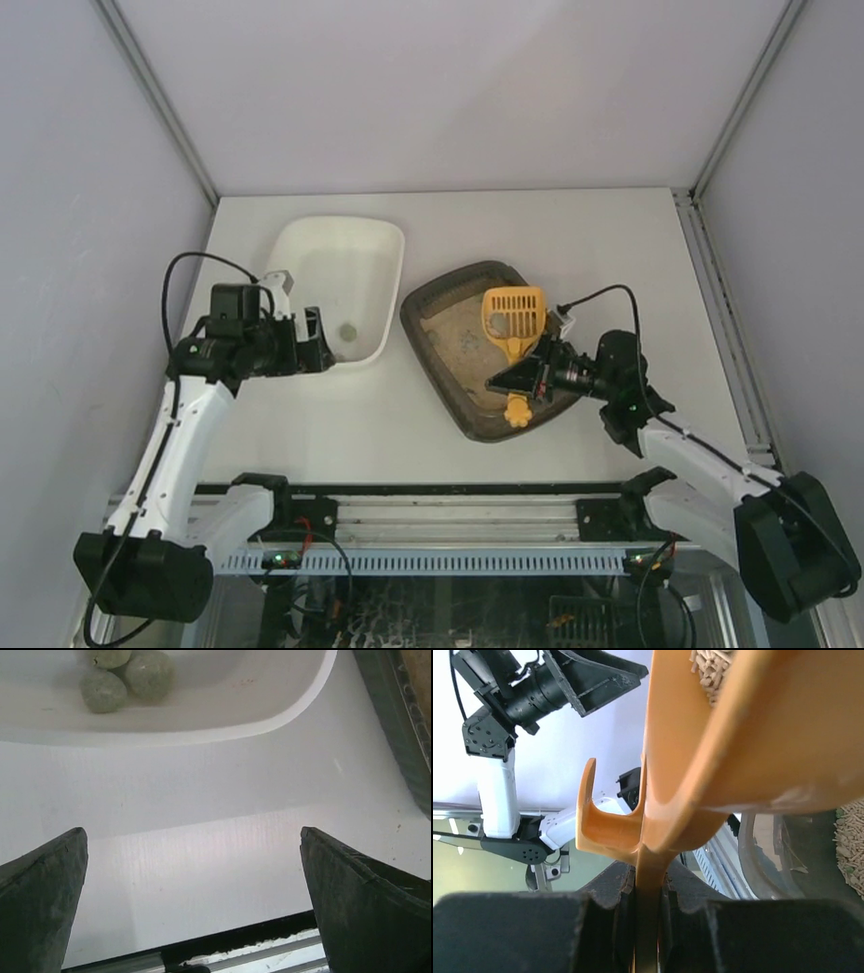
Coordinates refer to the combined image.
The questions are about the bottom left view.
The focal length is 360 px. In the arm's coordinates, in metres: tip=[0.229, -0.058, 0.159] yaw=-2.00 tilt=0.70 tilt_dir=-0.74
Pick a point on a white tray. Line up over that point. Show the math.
White tray: at (307, 678)
Spot straight below the gripper: (149, 775)
Gap right in the picture ≈ 0.092 m
Gap up in the picture ≈ 0.070 m
Picture right, in the arm's axes = (cos(yaw), sin(yaw)) = (cos(-2.00), sin(-2.00)) = (-0.416, -0.909)
Picture up, in the arm's axes = (-sin(yaw), cos(yaw)) = (0.909, -0.416)
Move = gap right × picture right + gap up × picture up = 0.092 × (-0.416, -0.909) + 0.070 × (0.909, -0.416) = (0.025, -0.113) m
Goal = tip + move = (0.229, -0.058) + (0.025, -0.113) = (0.254, -0.171) m
Distance to move = √(0.025² + (-0.113)²) = 0.116 m
Lined up to begin with (within 0.02 m)? 0.116 ≥ 0.02, so no
